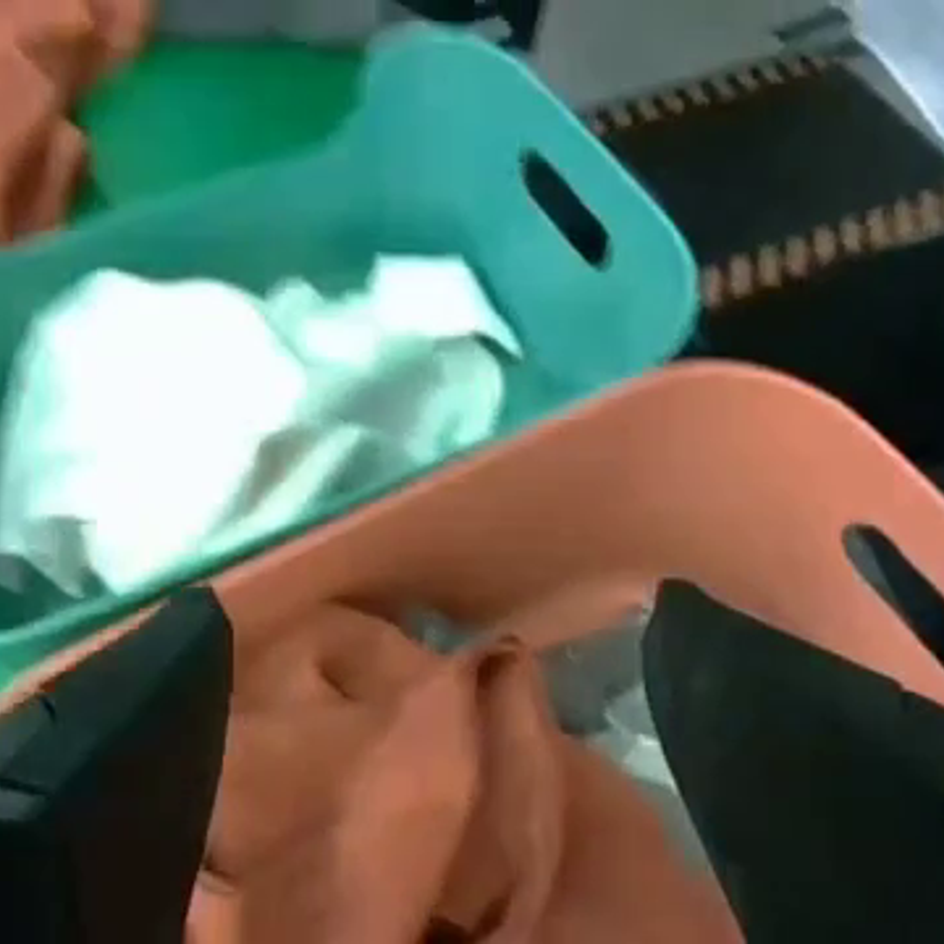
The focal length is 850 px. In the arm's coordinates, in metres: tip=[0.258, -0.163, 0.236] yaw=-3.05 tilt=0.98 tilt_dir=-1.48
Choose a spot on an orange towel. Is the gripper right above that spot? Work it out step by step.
Orange towel: at (402, 761)
Going straight down, the gripper lands at: (400, 825)
Error right in the picture ~ 0.000 m
Error up in the picture ~ 0.014 m
Picture right, in the arm's axes = (cos(yaw), sin(yaw)) = (cos(-3.05), sin(-3.05)) = (-0.996, -0.091)
Picture up, in the arm's axes = (-sin(yaw), cos(yaw)) = (0.091, -0.996)
Move = error right * picture right + error up * picture up = 0.000 * (-0.996, -0.091) + 0.014 * (0.091, -0.996) = (0.001, -0.014) m
Target = tip + move = (0.258, -0.163) + (0.001, -0.014) = (0.259, -0.177) m
Distance to move = sqrt(0.001**2 + (-0.014)**2) = 0.014 m
Lined up (within 0.02 m)? 0.014 < 0.02, so yes
